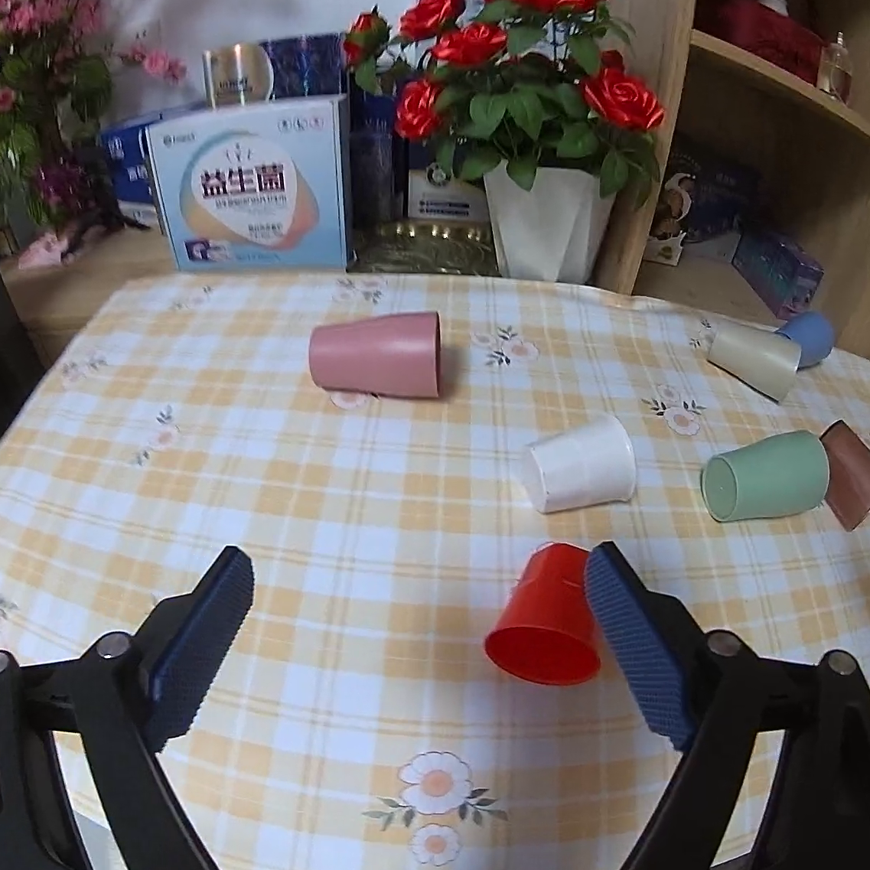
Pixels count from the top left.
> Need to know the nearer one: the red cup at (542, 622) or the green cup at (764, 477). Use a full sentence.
The nearer to the camera, of the red cup at (542, 622) and the green cup at (764, 477), is the red cup.
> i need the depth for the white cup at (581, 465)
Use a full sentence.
The range from the camera to the white cup at (581, 465) is 29.8 centimetres.
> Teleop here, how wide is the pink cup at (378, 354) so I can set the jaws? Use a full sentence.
In reality, the pink cup at (378, 354) is 6.5 centimetres wide.
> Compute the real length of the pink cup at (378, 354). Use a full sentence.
Lengthwise, the pink cup at (378, 354) comes in at around 11.0 centimetres.
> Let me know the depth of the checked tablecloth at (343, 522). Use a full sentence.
The z-distance from the camera to the checked tablecloth at (343, 522) is 31.8 centimetres.
